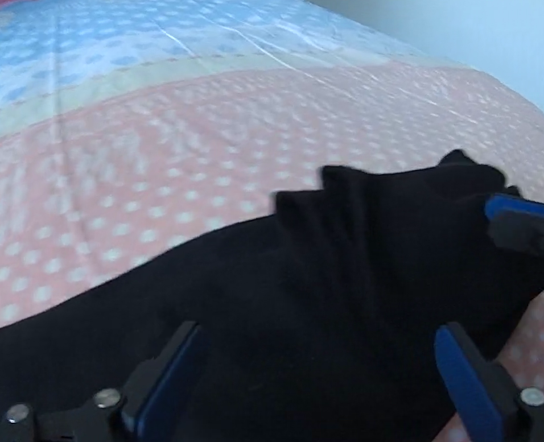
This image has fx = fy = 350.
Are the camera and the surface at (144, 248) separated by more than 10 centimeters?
Yes

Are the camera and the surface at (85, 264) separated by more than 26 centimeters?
No

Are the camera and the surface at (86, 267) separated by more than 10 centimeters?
Yes

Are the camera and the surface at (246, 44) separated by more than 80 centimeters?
No

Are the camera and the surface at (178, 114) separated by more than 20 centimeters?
Yes

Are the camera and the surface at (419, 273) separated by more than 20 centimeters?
No

